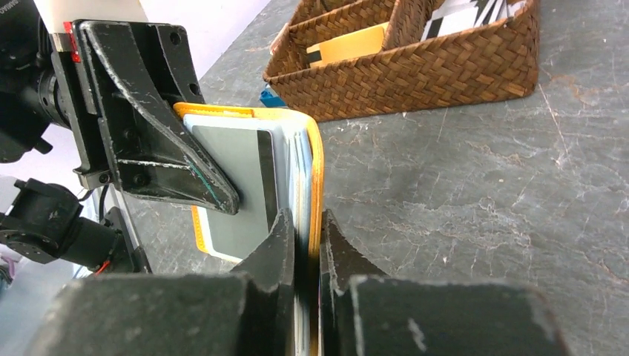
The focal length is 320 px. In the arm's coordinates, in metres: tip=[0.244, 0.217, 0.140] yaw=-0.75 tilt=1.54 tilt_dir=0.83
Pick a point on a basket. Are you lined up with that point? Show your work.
Basket: pixel (468, 67)
Going straight down, the gripper lands at: (398, 294)
Gap right in the image ~ 0.100 m
Gap up in the image ~ 0.154 m
Image right, in the arm's axes = (cos(yaw), sin(yaw)) = (cos(-0.75), sin(-0.75)) = (0.732, -0.682)
Image up, in the arm's axes = (-sin(yaw), cos(yaw)) = (0.682, 0.732)
Move = gap right * image right + gap up * image up = 0.100 * (0.732, -0.682) + 0.154 * (0.682, 0.732) = (0.178, 0.045) m
New position = tip + move = (0.244, 0.217) + (0.178, 0.045) = (0.422, 0.262) m
Length of the move = sqrt(0.178**2 + 0.045**2) = 0.184 m
Lined up (within 0.02 m)? 0.184 >= 0.02, so no
